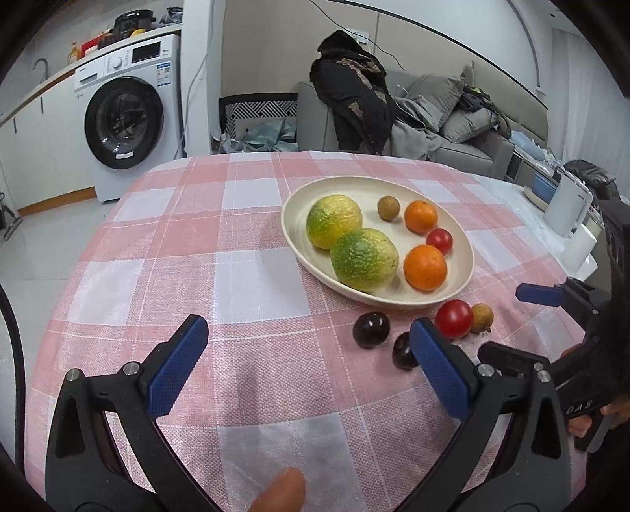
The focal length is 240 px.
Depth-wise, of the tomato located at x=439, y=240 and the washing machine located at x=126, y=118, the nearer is the tomato.
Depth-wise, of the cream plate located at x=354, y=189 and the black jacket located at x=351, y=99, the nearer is the cream plate.
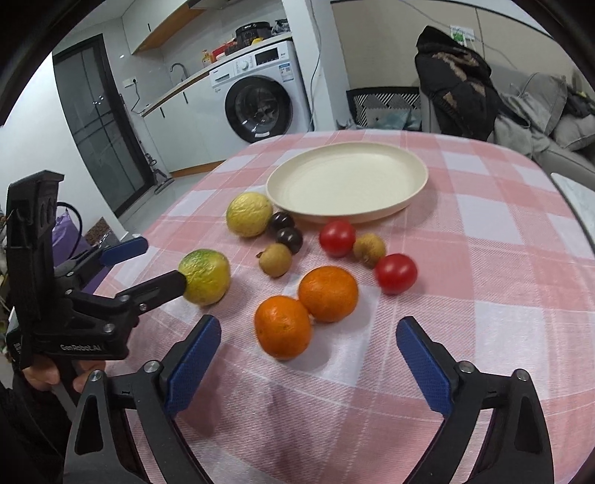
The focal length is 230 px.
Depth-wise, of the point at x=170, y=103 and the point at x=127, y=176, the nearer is the point at x=170, y=103.
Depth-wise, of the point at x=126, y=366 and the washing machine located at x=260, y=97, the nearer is the point at x=126, y=366.
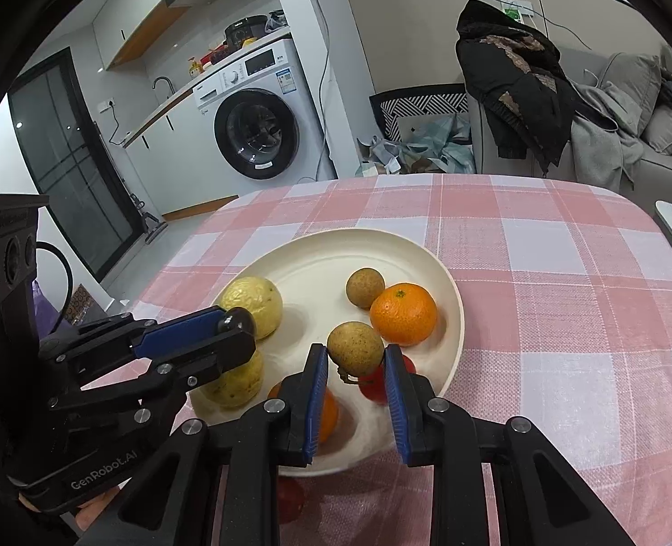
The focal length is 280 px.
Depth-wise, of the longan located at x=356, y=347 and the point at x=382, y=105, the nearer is the longan located at x=356, y=347.
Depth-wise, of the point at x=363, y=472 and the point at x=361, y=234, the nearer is the point at x=363, y=472.
